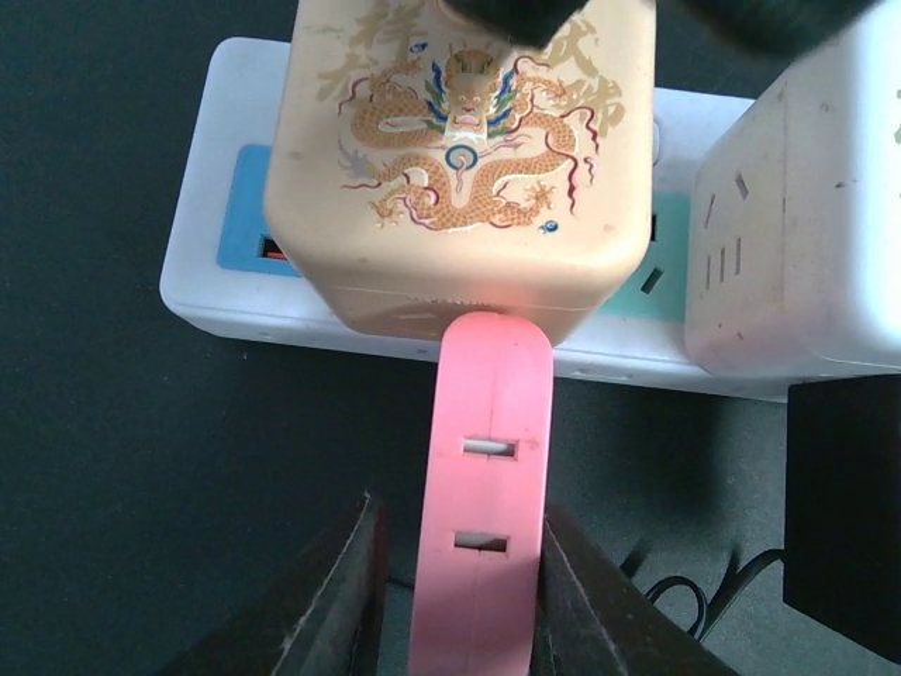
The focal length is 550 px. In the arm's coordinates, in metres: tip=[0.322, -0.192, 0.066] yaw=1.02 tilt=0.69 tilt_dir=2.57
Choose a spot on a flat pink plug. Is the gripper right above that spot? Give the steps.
Flat pink plug: at (486, 493)
Spot straight below the gripper: (455, 532)
Error right in the picture ≈ 0.004 m
Error up in the picture ≈ 0.007 m
Picture right, in the arm's axes = (cos(yaw), sin(yaw)) = (cos(1.02), sin(1.02)) = (0.523, 0.852)
Picture up, in the arm's axes = (-sin(yaw), cos(yaw)) = (-0.852, 0.523)
Move = error right × picture right + error up × picture up = 0.004 × (0.523, 0.852) + 0.007 × (-0.852, 0.523) = (-0.004, 0.007) m
Goal = tip + move = (0.322, -0.192) + (-0.004, 0.007) = (0.318, -0.185) m
Distance to move = √((-0.004)² + 0.007²) = 0.008 m
Lined up (within 0.02 m)? 0.008 < 0.02, so yes
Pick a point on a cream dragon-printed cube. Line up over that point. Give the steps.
Cream dragon-printed cube: at (466, 155)
Spot straight below the gripper: (455, 532)
Error right in the picture ≈ 0.001 m
Error up in the picture ≈ 0.054 m
Picture right, in the arm's axes = (cos(yaw), sin(yaw)) = (cos(1.02), sin(1.02)) = (0.523, 0.852)
Picture up, in the arm's axes = (-sin(yaw), cos(yaw)) = (-0.852, 0.523)
Move = error right × picture right + error up × picture up = 0.001 × (0.523, 0.852) + 0.054 × (-0.852, 0.523) = (-0.045, 0.029) m
Goal = tip + move = (0.322, -0.192) + (-0.045, 0.029) = (0.277, -0.163) m
Distance to move = √((-0.045)² + 0.029²) = 0.054 m
Already lined up (within 0.02 m)? 0.054 ≥ 0.02, so no
